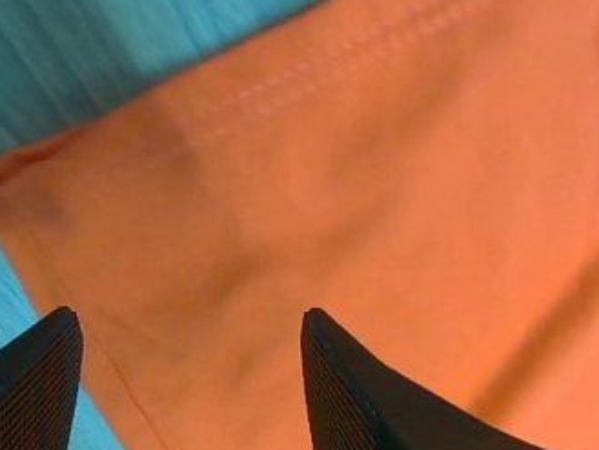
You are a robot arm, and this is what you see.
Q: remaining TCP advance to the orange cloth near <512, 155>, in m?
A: Approx. 0.059 m
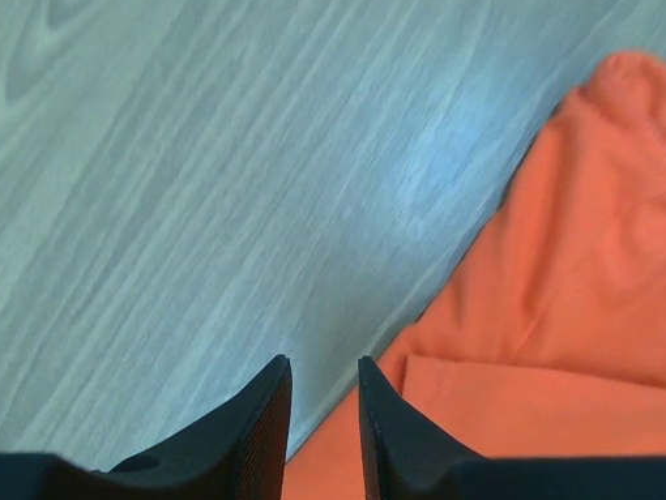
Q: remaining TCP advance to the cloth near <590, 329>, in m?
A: Approx. 0.033 m
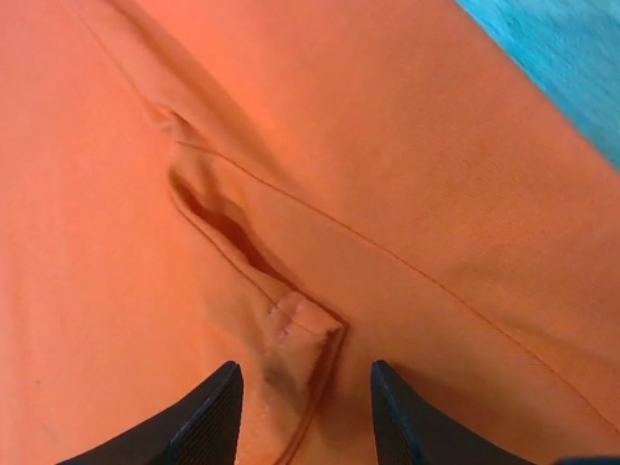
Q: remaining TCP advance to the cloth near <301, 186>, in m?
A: Approx. 0.037 m
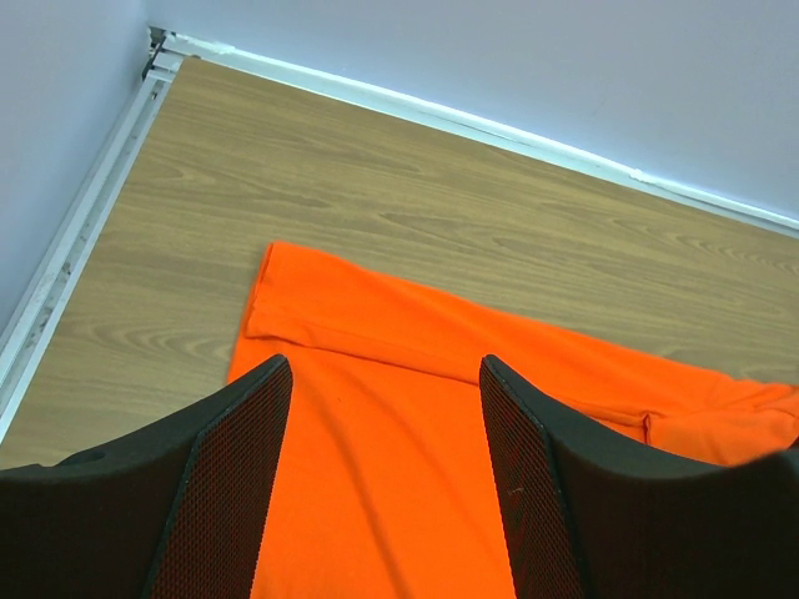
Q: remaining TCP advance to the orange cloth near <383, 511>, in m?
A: Approx. 0.028 m
